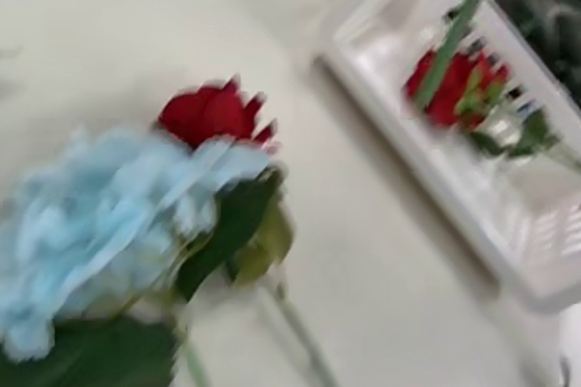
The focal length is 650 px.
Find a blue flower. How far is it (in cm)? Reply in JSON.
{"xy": [115, 216], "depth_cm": 30.7}
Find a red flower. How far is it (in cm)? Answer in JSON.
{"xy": [206, 113], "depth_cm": 40.8}
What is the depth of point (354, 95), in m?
0.680
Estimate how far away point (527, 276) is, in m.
0.621
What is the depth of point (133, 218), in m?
0.308
